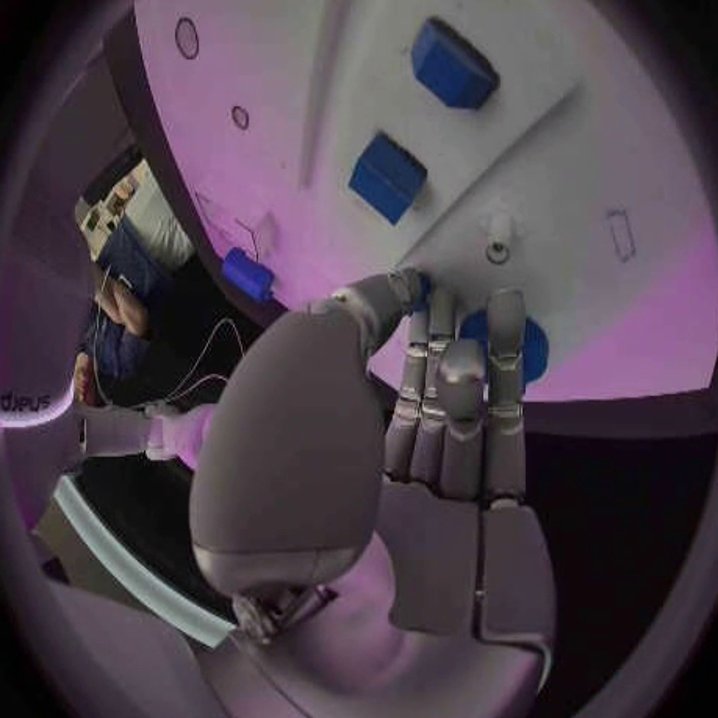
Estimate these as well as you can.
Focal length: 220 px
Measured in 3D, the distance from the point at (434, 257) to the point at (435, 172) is four centimetres.
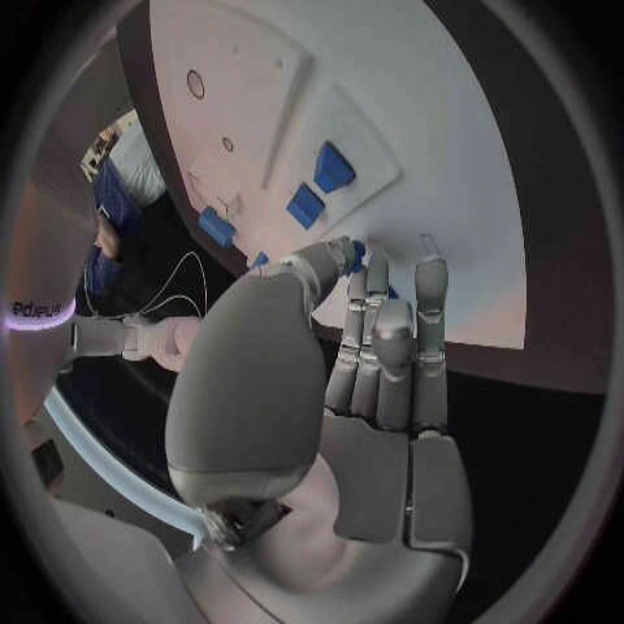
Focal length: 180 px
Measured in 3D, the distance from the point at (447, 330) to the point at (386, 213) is twelve centimetres.
